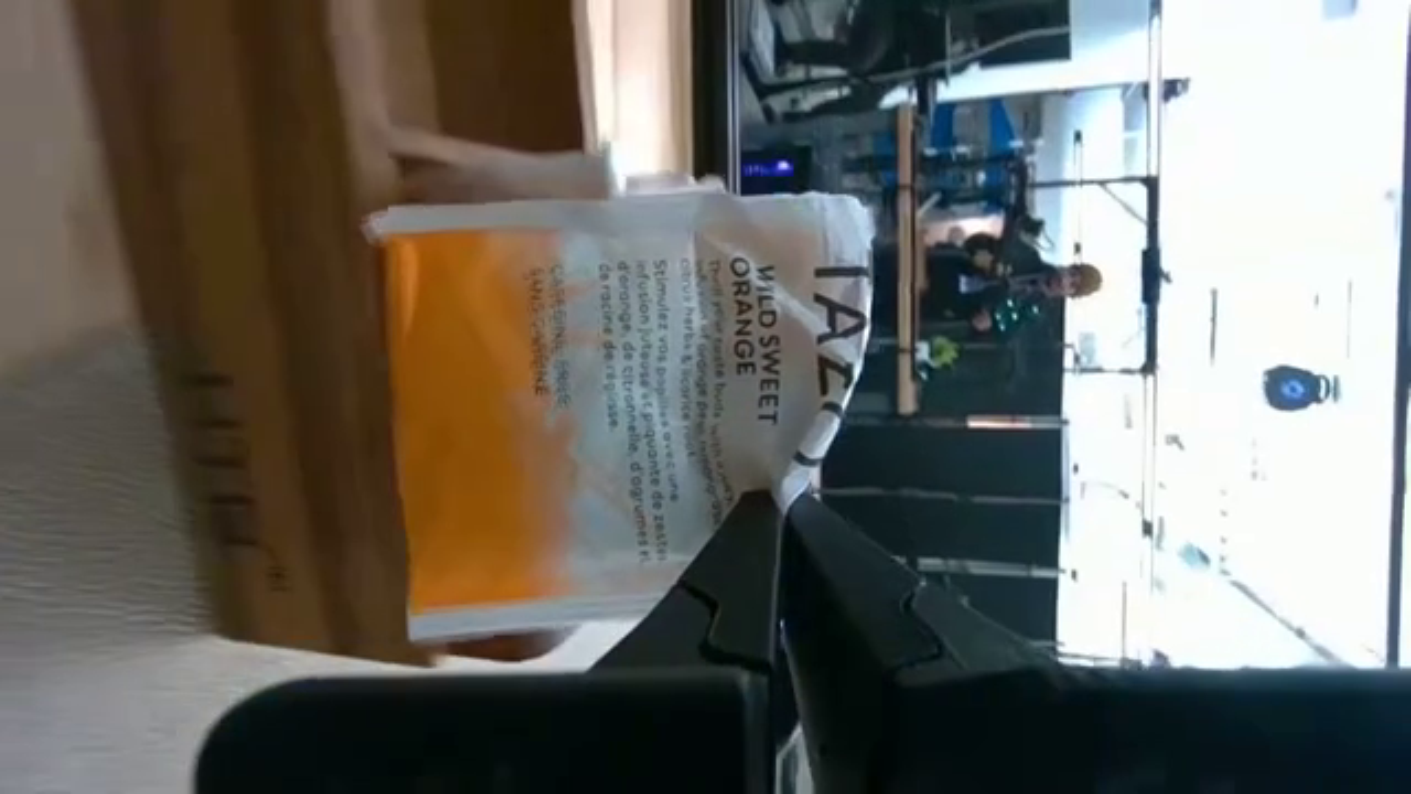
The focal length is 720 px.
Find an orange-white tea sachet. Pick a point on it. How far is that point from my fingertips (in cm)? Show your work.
Where the fingertips would meet: at (787, 522), depth ≈ 10.9 cm
Orange-white tea sachet: at (576, 420), depth ≈ 11.0 cm
Forward = object depth − fingertip depth = 11.0 − 10.9 = 0.1 cm
Right of the fingertips ≈ -3.2 cm
Down from the fingertips ≈ -1.5 cm
Total distance = √(forward² + right² + down²) = √(0.1² + (-3.2)² + (-1.5)²) = 3.5 cm
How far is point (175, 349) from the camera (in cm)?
11.9
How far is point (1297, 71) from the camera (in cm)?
286.7
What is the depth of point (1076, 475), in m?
3.486
